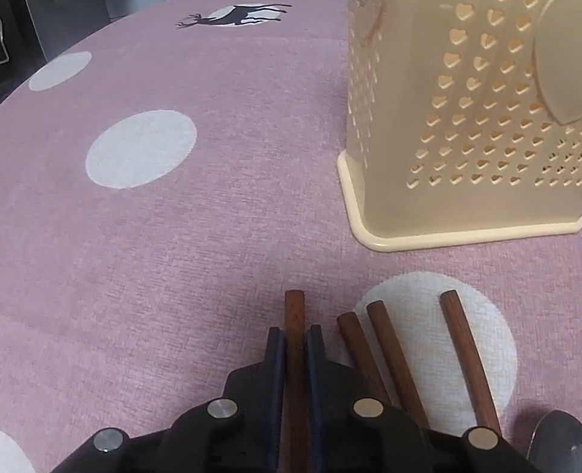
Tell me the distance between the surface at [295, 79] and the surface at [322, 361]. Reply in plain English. roughly 195 mm
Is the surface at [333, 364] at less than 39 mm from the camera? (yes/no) no
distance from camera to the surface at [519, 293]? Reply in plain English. The depth is 136 mm.
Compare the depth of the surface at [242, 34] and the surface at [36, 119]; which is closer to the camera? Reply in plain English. The surface at [36, 119] sits closer.
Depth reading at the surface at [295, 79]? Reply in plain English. The camera is 233 mm from the surface at [295, 79].
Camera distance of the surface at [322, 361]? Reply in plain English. Somewhere near 97 mm.
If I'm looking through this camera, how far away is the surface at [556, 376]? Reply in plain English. Looks like 113 mm.
